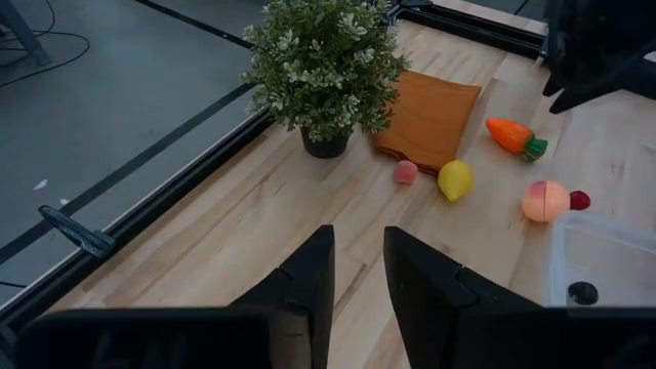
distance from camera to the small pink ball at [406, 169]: 448mm
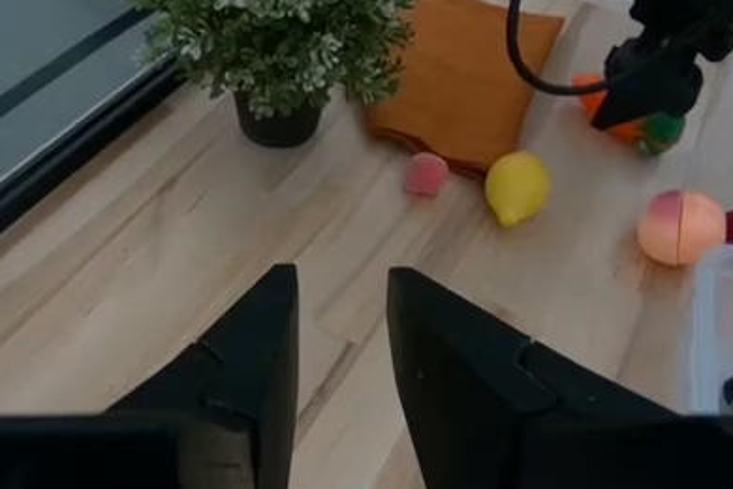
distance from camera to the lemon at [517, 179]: 423mm
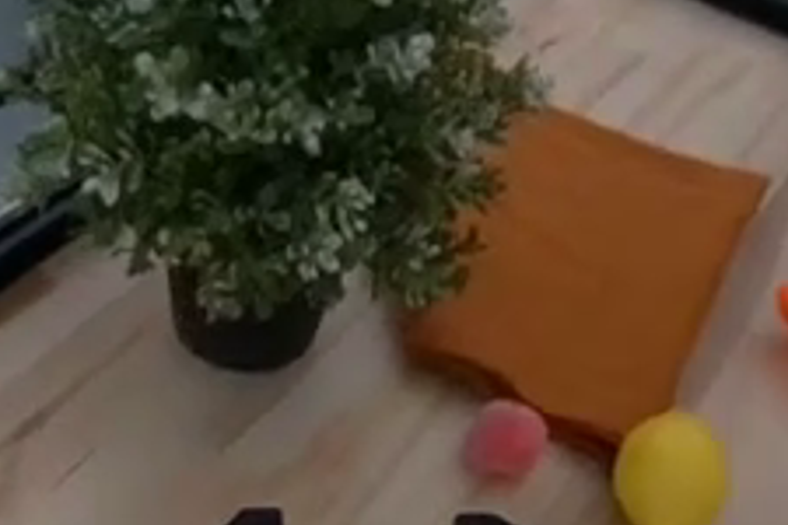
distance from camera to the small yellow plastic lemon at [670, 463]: 433mm
